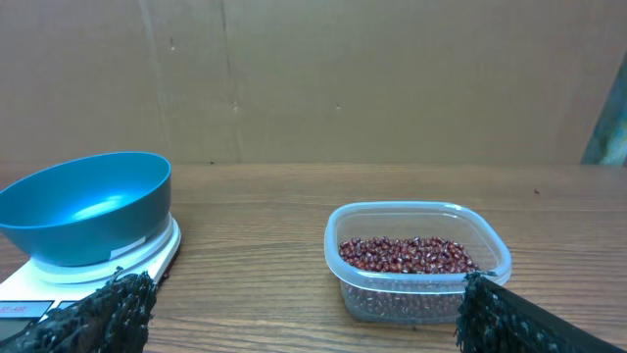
The camera is separated from the scale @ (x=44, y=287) by 314 mm.
Distance from the claw tips to the blue bowl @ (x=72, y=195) is estimated at 420 mm.
Compared with the jaws, the scale is off to the left.
